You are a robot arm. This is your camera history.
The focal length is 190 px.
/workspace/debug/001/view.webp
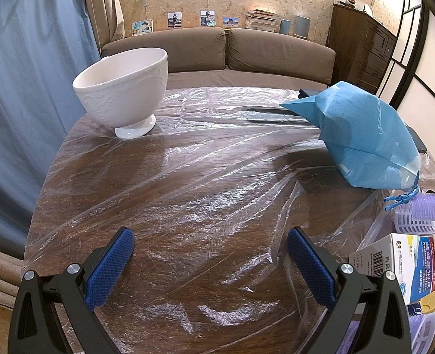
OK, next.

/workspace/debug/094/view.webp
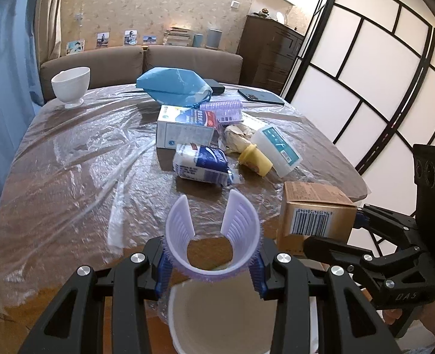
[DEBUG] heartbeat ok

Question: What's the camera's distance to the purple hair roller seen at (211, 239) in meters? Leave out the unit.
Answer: 0.165

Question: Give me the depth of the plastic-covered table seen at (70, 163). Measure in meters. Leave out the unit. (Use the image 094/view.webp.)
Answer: 0.172

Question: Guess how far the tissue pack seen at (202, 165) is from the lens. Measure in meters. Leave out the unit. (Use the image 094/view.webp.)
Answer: 0.189

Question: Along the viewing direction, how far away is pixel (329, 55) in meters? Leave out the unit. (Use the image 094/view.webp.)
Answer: 0.751

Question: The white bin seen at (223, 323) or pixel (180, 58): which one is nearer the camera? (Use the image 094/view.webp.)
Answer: white bin seen at (223, 323)

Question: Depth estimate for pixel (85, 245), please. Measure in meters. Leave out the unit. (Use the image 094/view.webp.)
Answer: 0.123

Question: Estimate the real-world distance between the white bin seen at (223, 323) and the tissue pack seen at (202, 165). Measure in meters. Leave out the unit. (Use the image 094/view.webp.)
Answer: 0.152

